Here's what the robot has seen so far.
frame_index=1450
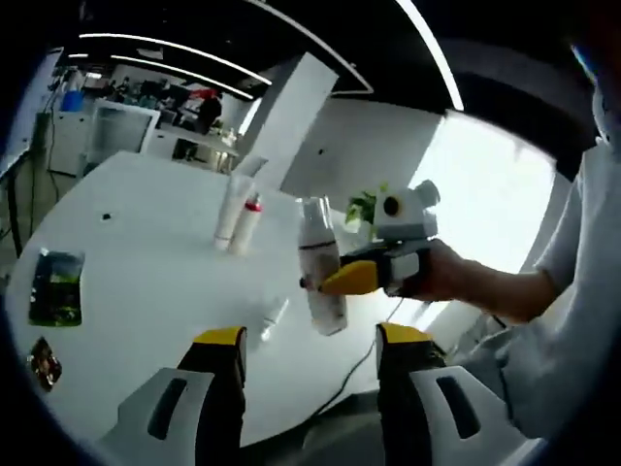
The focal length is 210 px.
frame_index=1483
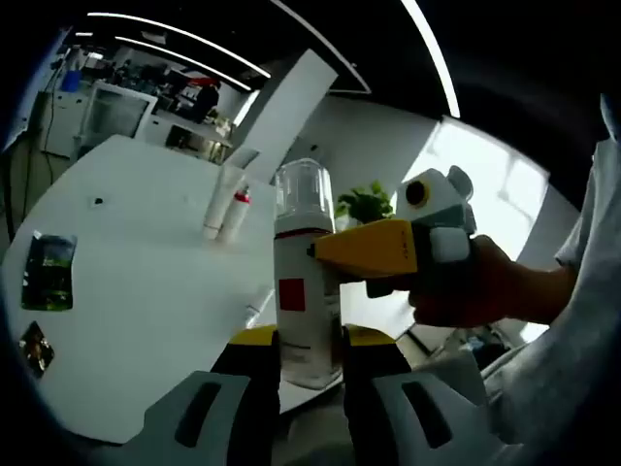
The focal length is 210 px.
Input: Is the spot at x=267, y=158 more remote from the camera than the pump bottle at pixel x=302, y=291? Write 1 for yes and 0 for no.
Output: 1
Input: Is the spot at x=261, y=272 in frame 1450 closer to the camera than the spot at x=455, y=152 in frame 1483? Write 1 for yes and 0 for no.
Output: 1
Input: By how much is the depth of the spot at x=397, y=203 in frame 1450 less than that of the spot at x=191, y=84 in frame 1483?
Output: 2.89 m
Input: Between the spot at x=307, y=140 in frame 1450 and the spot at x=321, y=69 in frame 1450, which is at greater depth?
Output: The spot at x=307, y=140 in frame 1450
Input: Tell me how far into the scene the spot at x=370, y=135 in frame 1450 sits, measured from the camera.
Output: Approximately 2.89 m
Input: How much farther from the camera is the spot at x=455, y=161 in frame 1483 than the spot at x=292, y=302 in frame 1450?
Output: 1.59 m
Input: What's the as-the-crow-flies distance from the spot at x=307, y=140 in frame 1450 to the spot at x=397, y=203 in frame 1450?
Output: Approximately 3.95 m
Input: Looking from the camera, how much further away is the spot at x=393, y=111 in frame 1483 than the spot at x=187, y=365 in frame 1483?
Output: Approximately 2.42 m
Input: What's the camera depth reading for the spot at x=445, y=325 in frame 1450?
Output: Approximately 1.93 m
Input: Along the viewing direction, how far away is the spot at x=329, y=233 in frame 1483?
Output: Approximately 0.10 m
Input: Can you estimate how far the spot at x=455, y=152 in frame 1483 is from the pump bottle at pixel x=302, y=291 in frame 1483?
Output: Approximately 2.83 m
